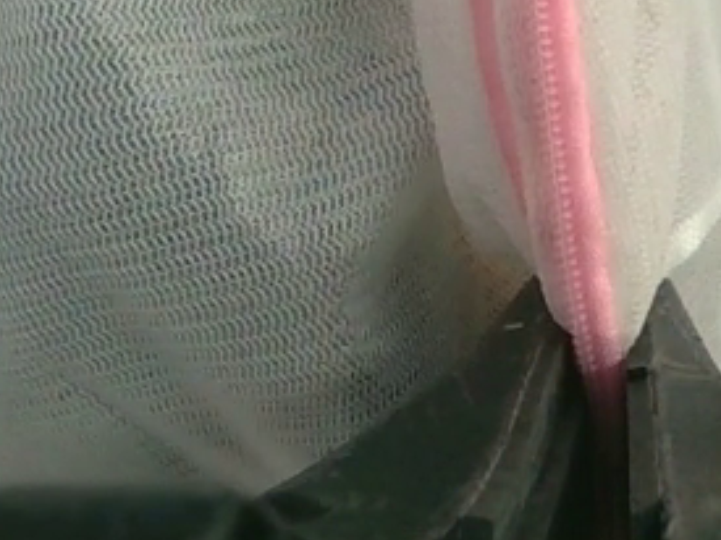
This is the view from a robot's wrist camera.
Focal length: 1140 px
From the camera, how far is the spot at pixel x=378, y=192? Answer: Close to 13.0cm.
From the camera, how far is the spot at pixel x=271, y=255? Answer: Close to 12.9cm.
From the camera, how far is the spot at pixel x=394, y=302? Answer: Close to 13.3cm.
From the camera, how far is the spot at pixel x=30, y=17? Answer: Close to 13.3cm.
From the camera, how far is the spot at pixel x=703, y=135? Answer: Close to 13.3cm.
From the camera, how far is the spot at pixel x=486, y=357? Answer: Close to 11.1cm.
